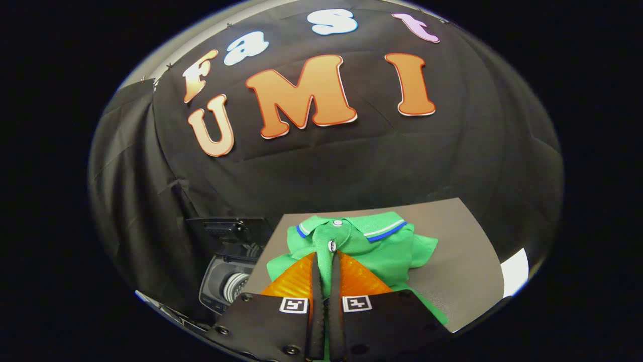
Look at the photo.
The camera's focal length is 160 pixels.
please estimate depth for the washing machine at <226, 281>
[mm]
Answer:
It's roughly 462 millimeters from the lens.
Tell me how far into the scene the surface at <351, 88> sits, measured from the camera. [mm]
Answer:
Estimated at 483 millimeters.
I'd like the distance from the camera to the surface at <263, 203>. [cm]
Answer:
The camera is 81.9 centimeters from the surface at <263, 203>.
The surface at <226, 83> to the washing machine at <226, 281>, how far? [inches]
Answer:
~39.4 inches
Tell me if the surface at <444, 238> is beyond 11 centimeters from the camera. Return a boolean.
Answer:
True
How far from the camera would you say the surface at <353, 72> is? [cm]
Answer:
Approximately 44.6 centimeters.
